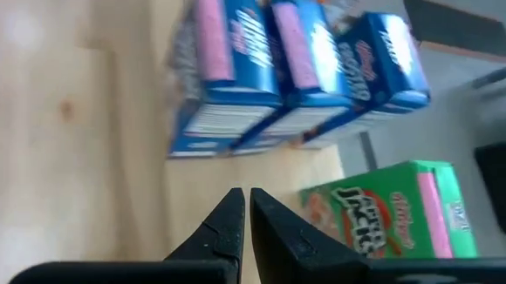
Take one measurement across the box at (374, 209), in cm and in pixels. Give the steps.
True size ~ 12.2 cm
Opposite edges: (304, 209), (464, 209)
Size in pixels = 464 - 304 = 160 px
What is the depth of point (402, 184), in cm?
18.5
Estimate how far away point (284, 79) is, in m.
0.160
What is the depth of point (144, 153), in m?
0.280
